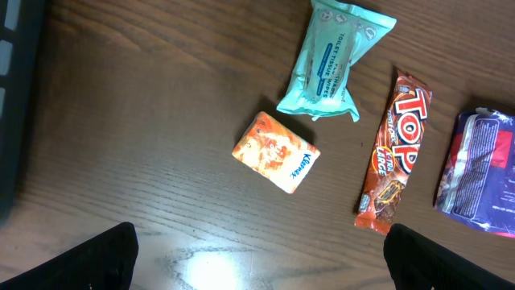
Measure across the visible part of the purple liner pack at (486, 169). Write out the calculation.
True size ≈ 12.8 cm
Edge pixels: (473, 227), (499, 113)
Size in pixels = sqrt((499 - 473)^2 + (227 - 113)^2) = 117 px
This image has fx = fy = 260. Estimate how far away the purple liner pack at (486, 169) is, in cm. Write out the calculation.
Distance = focal length * true size / size in pixels = 260 * 12.8 / 117 = 28.4 cm
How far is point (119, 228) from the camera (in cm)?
9.1
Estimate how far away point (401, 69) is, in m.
0.30
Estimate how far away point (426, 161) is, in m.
0.31
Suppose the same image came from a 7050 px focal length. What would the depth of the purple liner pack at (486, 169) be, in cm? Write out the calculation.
Distance = focal length * true size / size in pixels = 7050 * 12.8 / 117 = 771.3 cm
